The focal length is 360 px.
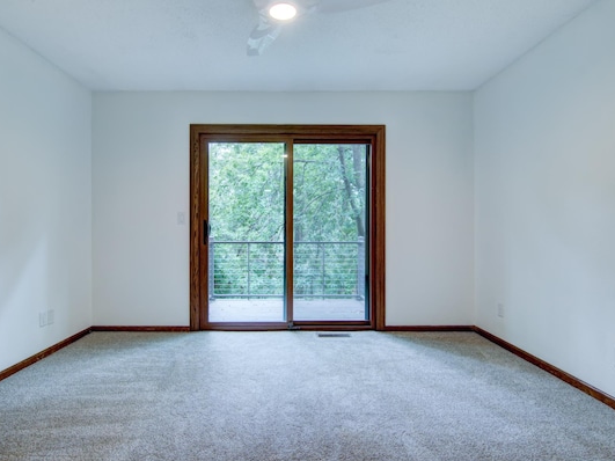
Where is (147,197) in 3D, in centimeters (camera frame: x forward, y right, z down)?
(341, -154, -32)

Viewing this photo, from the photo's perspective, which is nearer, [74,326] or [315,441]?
[315,441]

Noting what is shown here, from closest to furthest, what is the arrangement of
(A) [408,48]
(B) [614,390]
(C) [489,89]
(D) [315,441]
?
1. (D) [315,441]
2. (B) [614,390]
3. (A) [408,48]
4. (C) [489,89]

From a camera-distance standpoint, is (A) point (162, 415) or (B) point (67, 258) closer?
(A) point (162, 415)

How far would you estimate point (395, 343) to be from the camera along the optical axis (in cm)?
321

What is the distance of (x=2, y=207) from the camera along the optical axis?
7.54 ft

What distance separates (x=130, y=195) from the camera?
3.39 meters

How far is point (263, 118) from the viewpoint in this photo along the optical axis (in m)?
3.47

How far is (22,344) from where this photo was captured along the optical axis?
2.48 m

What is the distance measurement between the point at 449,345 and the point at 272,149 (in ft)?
7.86

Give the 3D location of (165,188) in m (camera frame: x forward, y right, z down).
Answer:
(3.42, -1.37, -0.41)

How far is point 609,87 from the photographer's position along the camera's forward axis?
2150mm

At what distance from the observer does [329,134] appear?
140 inches

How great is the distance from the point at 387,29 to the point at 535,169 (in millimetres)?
1486

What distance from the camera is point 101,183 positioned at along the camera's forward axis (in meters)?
3.37

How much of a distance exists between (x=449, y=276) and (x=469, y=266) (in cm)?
21

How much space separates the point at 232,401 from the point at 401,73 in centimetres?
284

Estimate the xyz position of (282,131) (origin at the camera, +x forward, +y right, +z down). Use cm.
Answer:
(349, -25, -96)

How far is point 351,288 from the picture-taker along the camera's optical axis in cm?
377

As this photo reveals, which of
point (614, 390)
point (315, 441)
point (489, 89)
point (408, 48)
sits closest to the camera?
point (315, 441)

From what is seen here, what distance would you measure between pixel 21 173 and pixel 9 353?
1254 mm

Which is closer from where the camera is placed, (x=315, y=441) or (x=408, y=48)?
(x=315, y=441)

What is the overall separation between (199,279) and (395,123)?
7.96 feet
